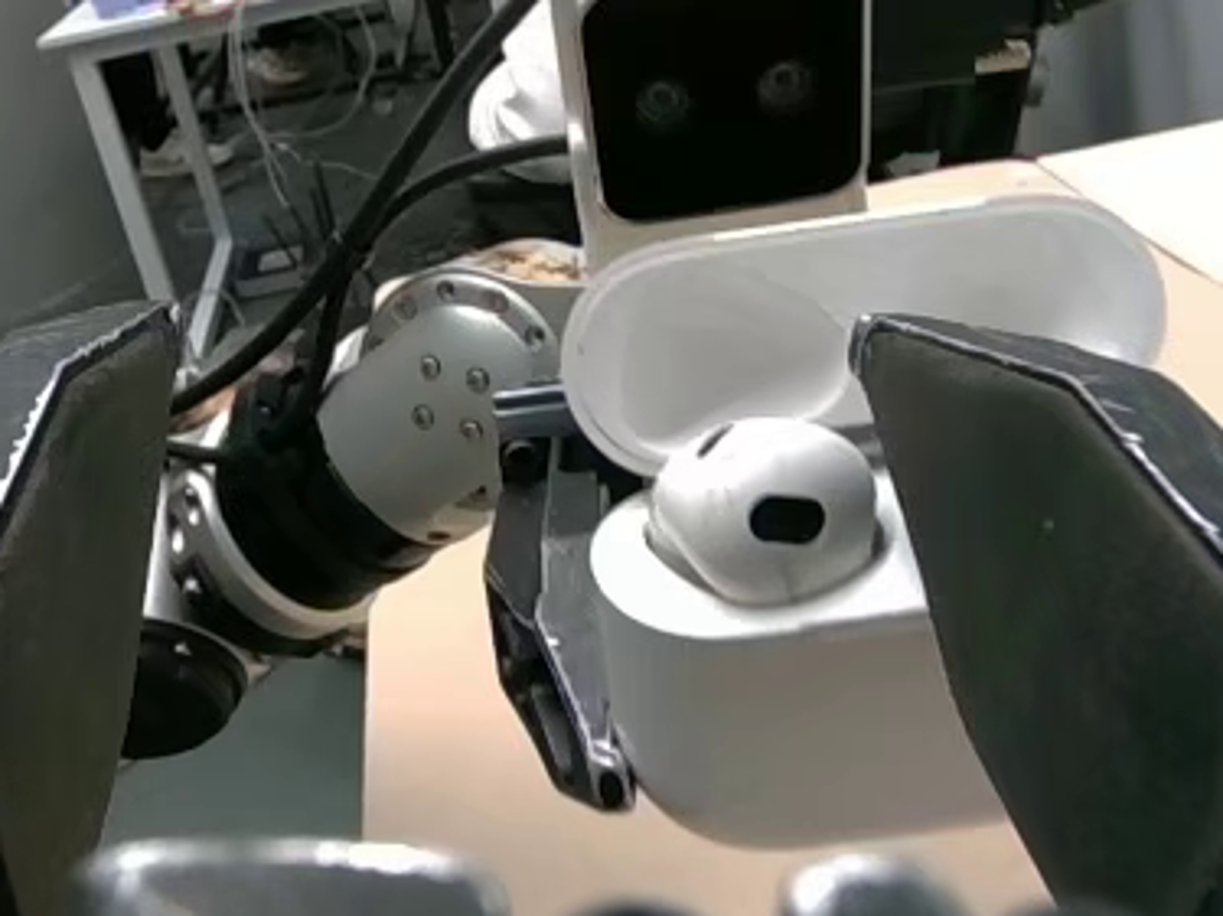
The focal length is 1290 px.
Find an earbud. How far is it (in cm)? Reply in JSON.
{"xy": [761, 510], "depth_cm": 13.0}
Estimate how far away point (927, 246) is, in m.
0.158
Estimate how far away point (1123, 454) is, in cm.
7.0
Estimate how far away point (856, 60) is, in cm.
18.1
